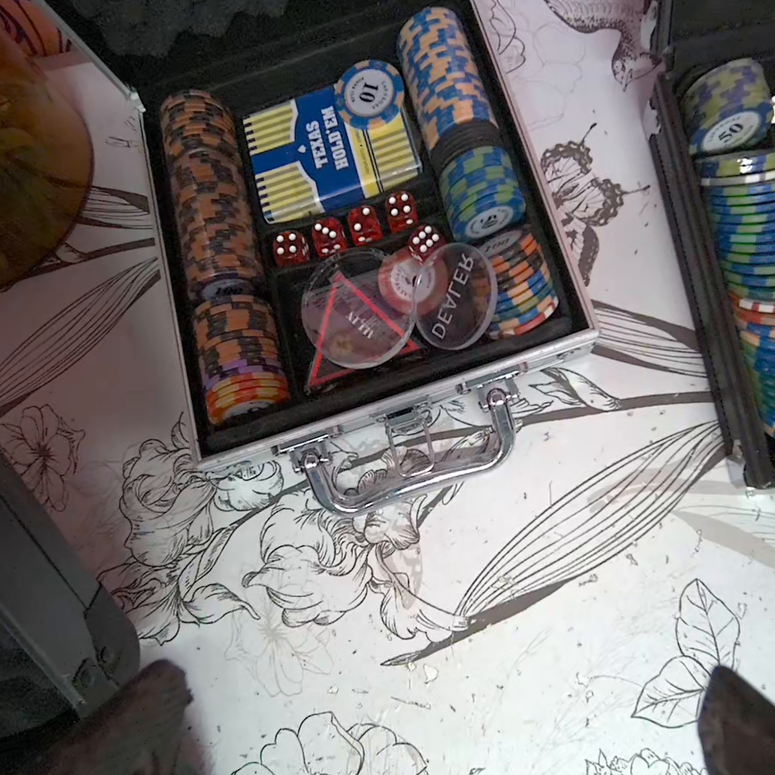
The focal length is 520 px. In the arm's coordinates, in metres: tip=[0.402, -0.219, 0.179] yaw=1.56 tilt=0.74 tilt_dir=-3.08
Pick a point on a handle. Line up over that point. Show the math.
Handle: pixel (397, 487)
Going straight down, the gripper lands at: (464, 604)
Error right in the picture ~ -0.033 m
Error up in the picture ~ 0.052 m
Picture right, in the arm's axes = (cos(yaw), sin(yaw)) = (cos(1.56), sin(1.56)) = (0.011, 1.000)
Picture up, in the arm's axes = (-sin(yaw), cos(yaw)) = (-1.000, 0.011)
Move = error right * picture right + error up * picture up = -0.033 * (0.011, 1.000) + 0.052 * (-1.000, 0.011) = (-0.052, -0.032) m
New position = tip + move = (0.402, -0.219) + (-0.052, -0.032) = (0.350, -0.251) m
Distance to move = sqrt((-0.052)**2 + (-0.032)**2) = 0.061 m
Lined up already (within 0.02 m)? 0.061 >= 0.02, so no
